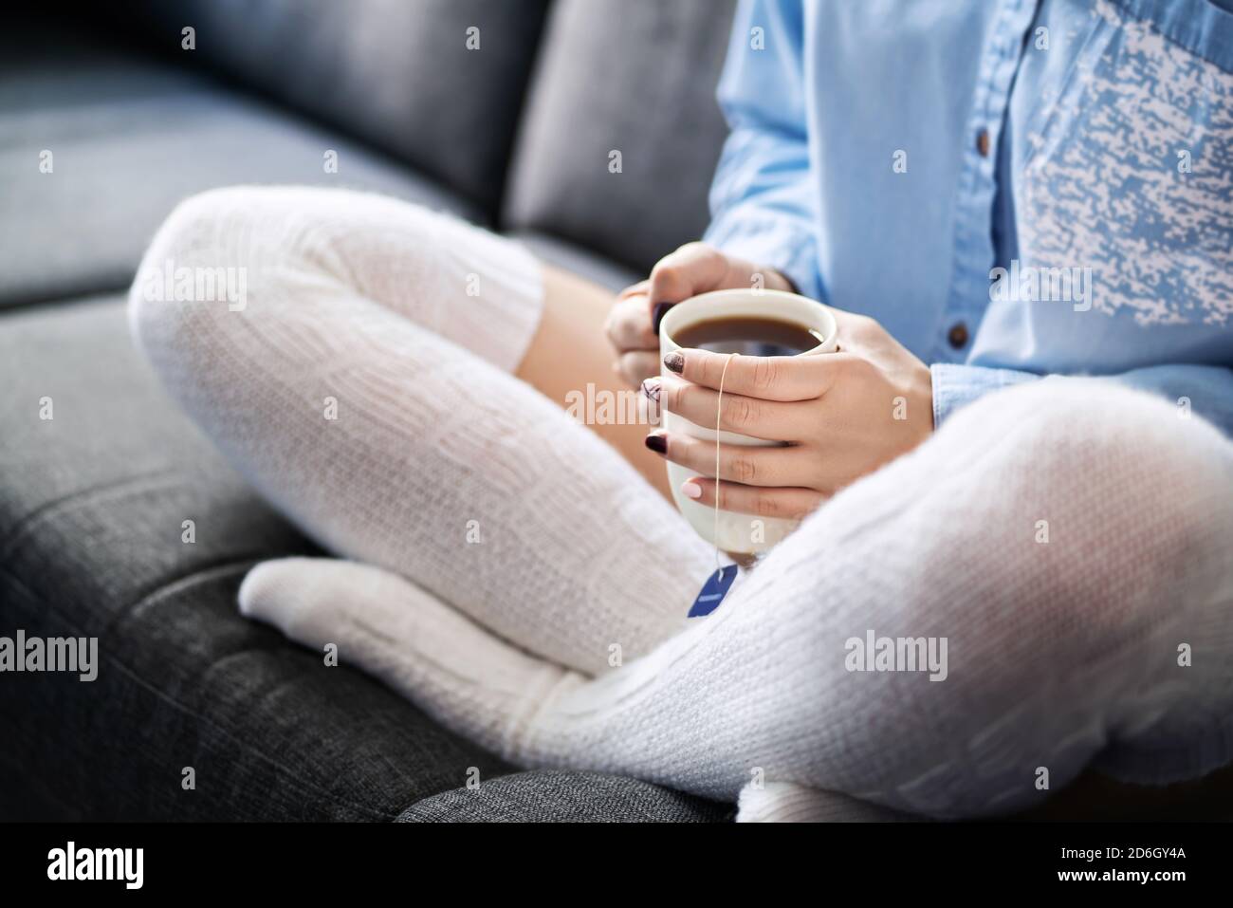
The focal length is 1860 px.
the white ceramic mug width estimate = 8.6 cm
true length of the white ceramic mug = 12.6 cm
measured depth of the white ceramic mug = 88.5 cm
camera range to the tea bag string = 87.8 cm
